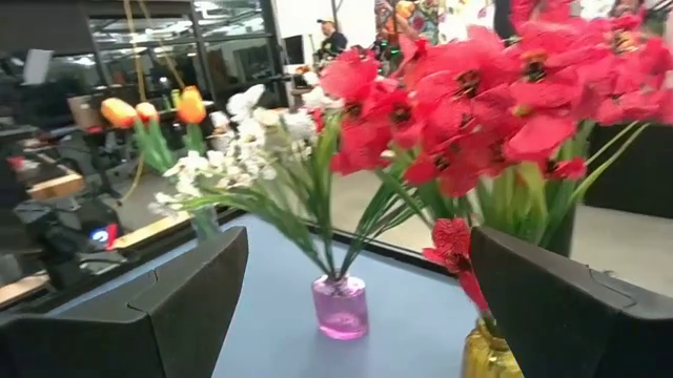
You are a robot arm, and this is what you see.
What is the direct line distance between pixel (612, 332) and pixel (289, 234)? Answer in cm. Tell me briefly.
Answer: Measured in 3D, the distance from pixel (612, 332) to pixel (289, 234) is 35.5 centimetres.
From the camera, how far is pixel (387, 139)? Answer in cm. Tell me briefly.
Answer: From where the picture was taken, pixel (387, 139) is about 17.8 centimetres away.
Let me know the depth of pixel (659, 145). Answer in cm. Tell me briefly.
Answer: The distance between the lens and pixel (659, 145) is 200.6 centimetres.
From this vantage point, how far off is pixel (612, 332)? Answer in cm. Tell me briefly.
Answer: In camera coordinates, pixel (612, 332) has a depth of 6.0 centimetres.
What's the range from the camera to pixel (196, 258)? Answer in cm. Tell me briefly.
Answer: The distance from the camera to pixel (196, 258) is 7.9 centimetres.
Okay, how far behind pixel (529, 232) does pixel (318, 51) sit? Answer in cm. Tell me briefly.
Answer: Along the optical axis, pixel (318, 51) is offset behind pixel (529, 232) by 400.7 centimetres.
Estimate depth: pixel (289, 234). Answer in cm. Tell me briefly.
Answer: Relative to the camera, pixel (289, 234) sits at a depth of 39.9 centimetres.
